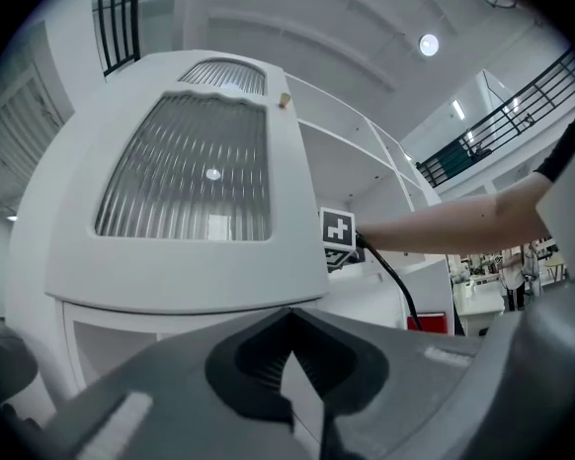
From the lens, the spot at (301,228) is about 16.1 cm away.
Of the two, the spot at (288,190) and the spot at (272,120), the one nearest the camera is the spot at (288,190).
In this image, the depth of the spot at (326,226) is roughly 22.3 cm.
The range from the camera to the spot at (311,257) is 15.3 cm.
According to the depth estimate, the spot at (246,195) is 15.2 cm from the camera.
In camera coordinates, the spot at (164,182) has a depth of 12.2 cm.
